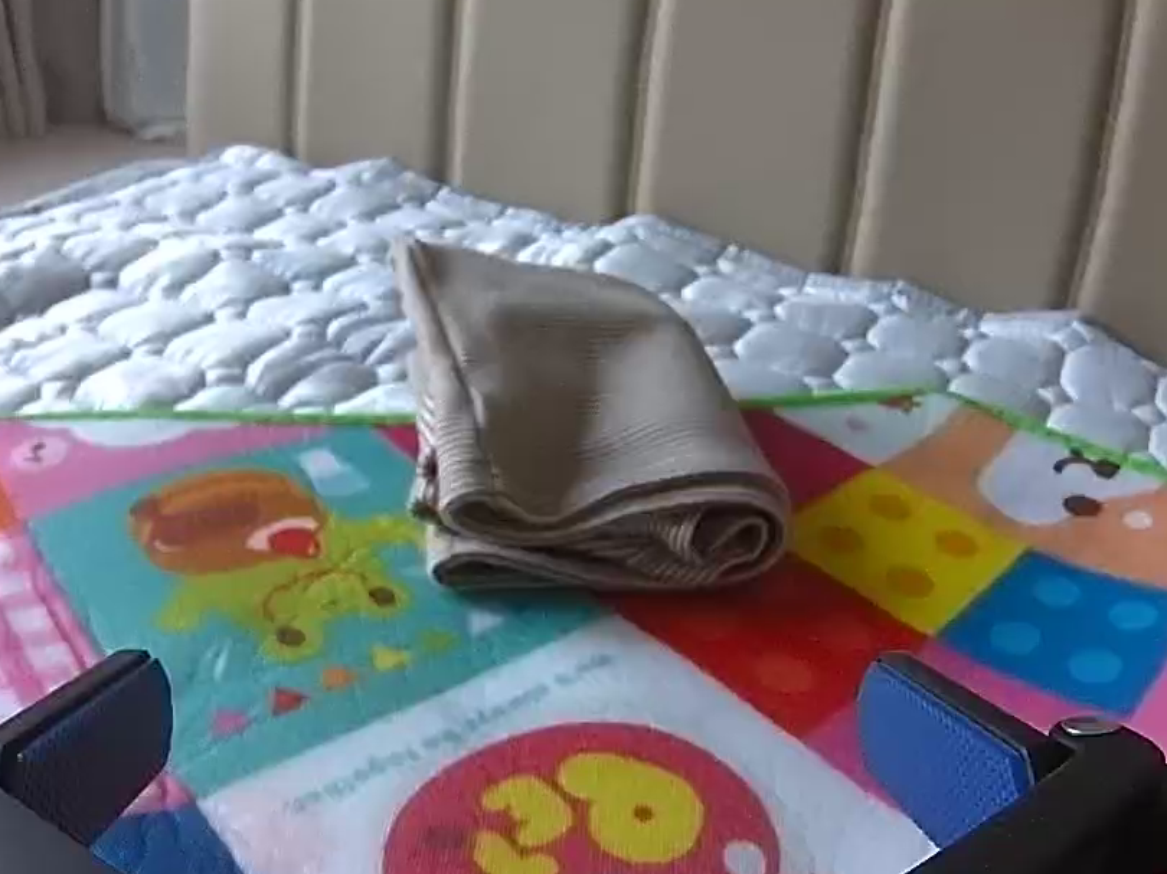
Would you say the striped beige garment at <582, 439> is wider than 20 cm?
no

Which vertical direction in the frame gets the white quilted mattress cover at <231, 277> over to the striped beige garment at <582, 439>?
down

Can you tell whether the striped beige garment at <582, 439> is farther from the camera or closer to it than the white quilted mattress cover at <231, 277>?
closer

The white quilted mattress cover at <231, 277>: which way does the striped beige garment at <582, 439> have to move to get there, right or left?
left

